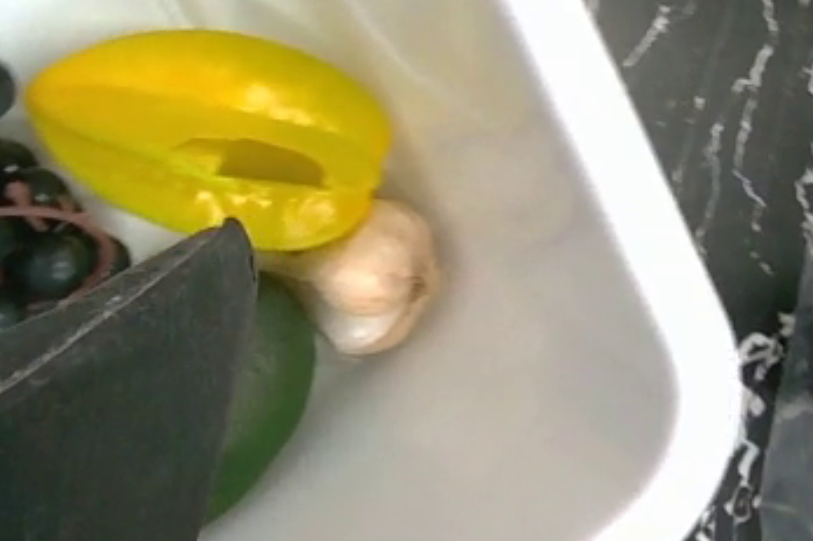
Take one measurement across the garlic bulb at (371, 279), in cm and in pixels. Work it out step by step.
Actual size ≈ 4.0 cm
Edge pixels: (313, 309), (434, 247)
Apparent size = √((434 - 313)² + (309 - 247)²) = 136 px
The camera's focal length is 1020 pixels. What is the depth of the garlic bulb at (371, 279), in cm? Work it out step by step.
Depth = focal length × actual size / apparent size = 1020 × 4.0 / 136 = 30.0 cm
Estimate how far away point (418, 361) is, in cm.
31.5
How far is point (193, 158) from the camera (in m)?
0.27
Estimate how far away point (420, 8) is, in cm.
23.9
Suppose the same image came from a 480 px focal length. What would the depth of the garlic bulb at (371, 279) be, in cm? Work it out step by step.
Depth = focal length × actual size / apparent size = 480 × 4.0 / 136 = 14.1 cm
